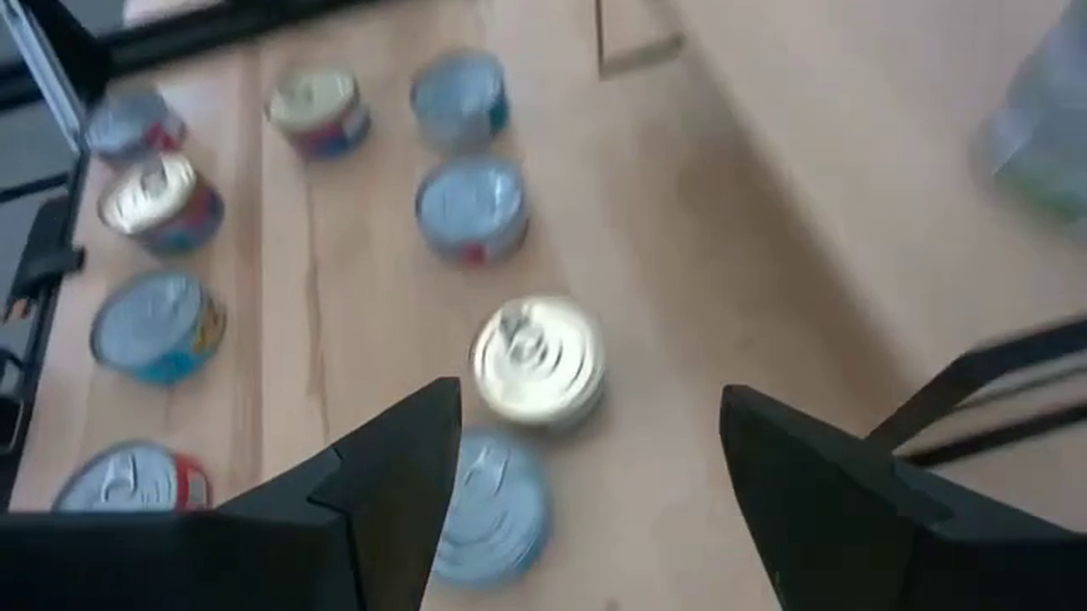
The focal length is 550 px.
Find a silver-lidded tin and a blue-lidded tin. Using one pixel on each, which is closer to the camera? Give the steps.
Silver-lidded tin: pixel (537, 350), depth ≈ 33.8 cm
Blue-lidded tin: pixel (469, 201), depth ≈ 41.9 cm
Compare the depths: 33.8 < 41.9
Closer: silver-lidded tin
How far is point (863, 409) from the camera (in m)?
0.332
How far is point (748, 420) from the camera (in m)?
0.094
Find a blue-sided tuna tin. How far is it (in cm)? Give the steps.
Pixel: (160, 321)
Edge pixels: (106, 301), (216, 350)
Apparent size = sqrt((216 - 106)^2 + (350 - 301)^2) = 120 px
Physical size ≈ 9.3 cm
Distance = focal length * physical size / apparent size = 550 * 9.3 / 120 = 42.6 cm
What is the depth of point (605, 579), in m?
0.308
